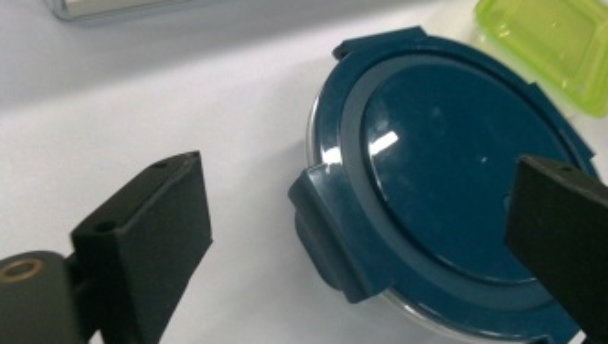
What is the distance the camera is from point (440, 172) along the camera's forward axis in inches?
6.18

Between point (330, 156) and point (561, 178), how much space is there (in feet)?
0.258

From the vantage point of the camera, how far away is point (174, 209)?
88 mm

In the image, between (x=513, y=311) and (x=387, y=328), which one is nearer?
(x=513, y=311)

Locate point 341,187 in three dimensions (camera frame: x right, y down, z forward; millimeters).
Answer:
(14, 6, 142)

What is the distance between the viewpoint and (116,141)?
200 mm

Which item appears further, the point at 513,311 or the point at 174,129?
the point at 174,129

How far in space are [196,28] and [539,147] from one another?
20.4cm

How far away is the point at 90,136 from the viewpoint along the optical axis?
0.648 feet

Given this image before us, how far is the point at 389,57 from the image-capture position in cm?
18.3

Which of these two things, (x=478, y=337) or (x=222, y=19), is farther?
(x=222, y=19)

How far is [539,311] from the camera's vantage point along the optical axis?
0.140 metres

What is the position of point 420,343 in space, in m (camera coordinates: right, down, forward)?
(0.058, 0.085, 0.191)

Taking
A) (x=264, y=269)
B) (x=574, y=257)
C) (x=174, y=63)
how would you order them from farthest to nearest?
(x=174, y=63) → (x=264, y=269) → (x=574, y=257)

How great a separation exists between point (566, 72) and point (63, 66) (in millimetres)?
313

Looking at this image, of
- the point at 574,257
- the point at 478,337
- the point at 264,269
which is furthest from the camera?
the point at 264,269

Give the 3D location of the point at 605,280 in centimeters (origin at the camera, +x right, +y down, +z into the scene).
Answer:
(5.8, 2.1, 7.1)

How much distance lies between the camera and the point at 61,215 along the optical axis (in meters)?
0.177

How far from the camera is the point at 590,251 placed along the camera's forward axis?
75mm

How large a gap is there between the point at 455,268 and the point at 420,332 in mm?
73

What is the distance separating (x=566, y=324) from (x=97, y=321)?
0.509 feet

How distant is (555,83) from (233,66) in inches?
8.07

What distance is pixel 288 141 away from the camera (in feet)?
0.750
